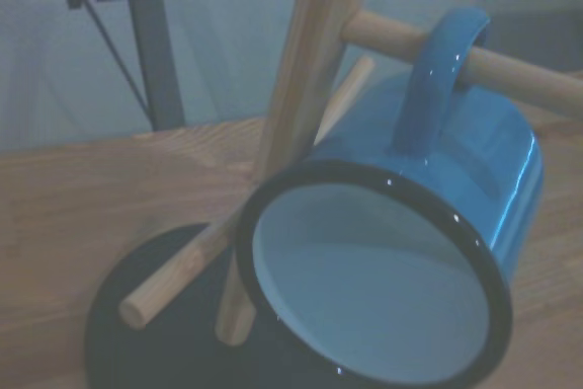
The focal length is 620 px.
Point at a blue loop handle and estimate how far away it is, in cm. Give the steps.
Location: (463, 27)
Opposite edges: (413, 68), (455, 88)
Size in pixels = sqrt((455 - 413)^2 + (88 - 68)^2) = 47 px
Real size ≈ 1.2 cm
Distance from the camera = focal length * real size / size in pixels = 620 * 1.2 / 47 = 15.8 cm
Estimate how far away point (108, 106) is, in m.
0.830
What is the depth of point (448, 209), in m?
0.168
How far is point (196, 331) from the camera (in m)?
0.344
